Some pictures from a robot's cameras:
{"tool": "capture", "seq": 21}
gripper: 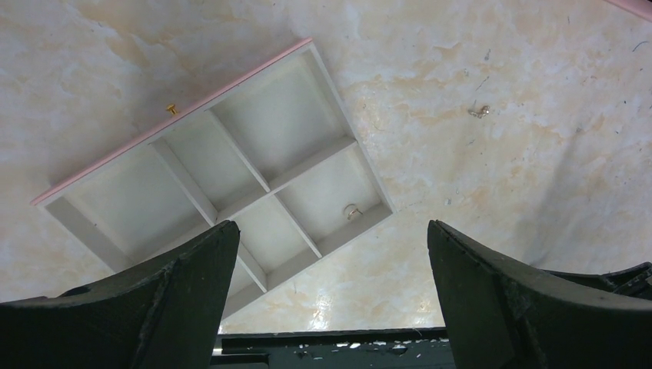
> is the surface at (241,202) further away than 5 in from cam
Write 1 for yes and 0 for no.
1
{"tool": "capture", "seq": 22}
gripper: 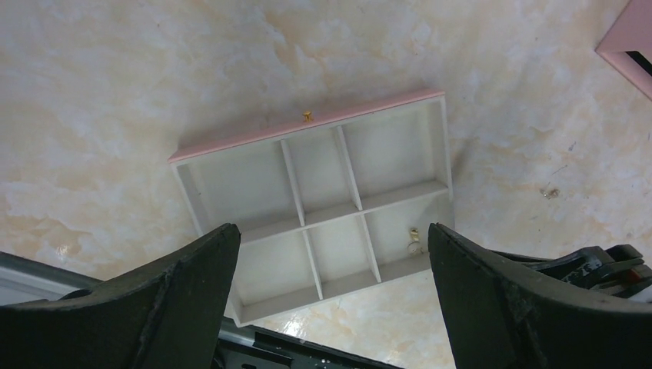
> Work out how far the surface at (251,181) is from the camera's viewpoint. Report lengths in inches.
11.3
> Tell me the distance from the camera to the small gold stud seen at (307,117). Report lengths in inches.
10.4
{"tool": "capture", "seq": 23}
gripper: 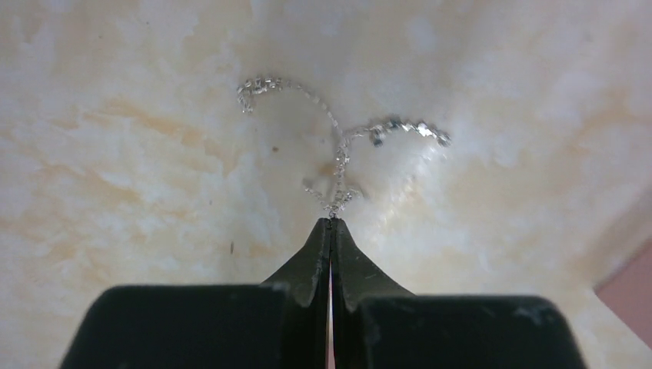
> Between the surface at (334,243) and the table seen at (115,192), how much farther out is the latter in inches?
3.3
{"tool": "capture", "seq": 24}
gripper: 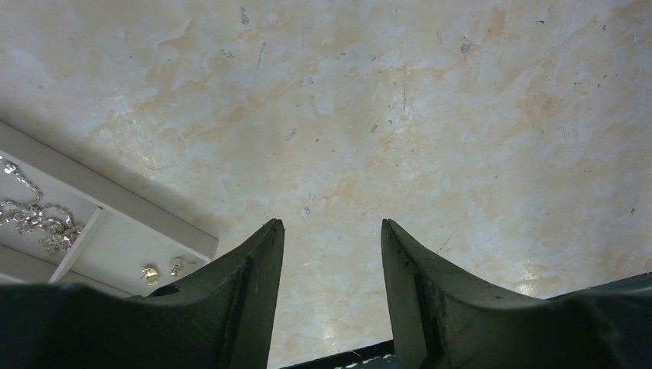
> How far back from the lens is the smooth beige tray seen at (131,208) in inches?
9.0
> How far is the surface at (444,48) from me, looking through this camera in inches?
9.3
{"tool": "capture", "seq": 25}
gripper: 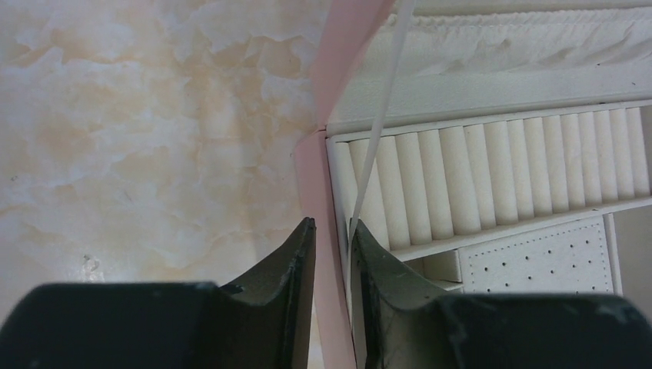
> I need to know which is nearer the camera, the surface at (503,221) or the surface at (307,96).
surface at (503,221)
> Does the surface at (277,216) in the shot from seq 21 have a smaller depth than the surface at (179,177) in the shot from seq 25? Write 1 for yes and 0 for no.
0
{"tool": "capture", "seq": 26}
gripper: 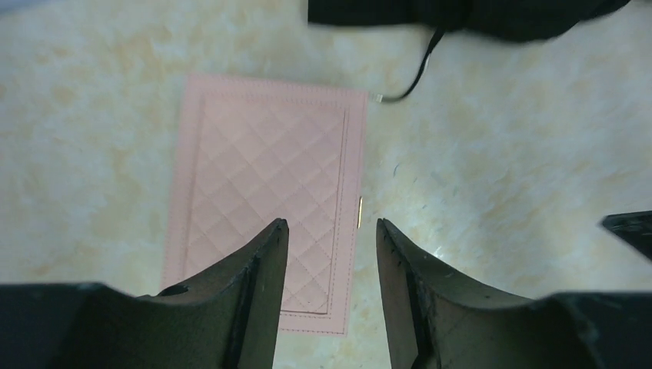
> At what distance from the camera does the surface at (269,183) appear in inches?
14.7
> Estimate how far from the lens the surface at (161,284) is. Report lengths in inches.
15.3
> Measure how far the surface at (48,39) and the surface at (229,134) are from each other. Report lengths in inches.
10.5
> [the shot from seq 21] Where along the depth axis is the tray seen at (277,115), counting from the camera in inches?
10.5
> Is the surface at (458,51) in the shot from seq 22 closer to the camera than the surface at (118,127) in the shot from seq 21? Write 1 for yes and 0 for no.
0
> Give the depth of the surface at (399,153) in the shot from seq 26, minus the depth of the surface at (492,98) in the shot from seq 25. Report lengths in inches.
9.5
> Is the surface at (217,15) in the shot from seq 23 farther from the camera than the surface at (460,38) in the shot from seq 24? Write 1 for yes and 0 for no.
0
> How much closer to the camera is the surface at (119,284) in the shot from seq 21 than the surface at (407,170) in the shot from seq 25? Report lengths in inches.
3.7
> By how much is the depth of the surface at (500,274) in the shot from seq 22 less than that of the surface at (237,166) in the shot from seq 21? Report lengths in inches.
7.4
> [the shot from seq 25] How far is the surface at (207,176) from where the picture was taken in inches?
8.3
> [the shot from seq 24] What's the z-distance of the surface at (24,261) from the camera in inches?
9.3
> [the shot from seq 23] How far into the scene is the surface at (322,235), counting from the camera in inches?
4.8
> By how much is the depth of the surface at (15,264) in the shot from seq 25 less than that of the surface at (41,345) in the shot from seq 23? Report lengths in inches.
2.4
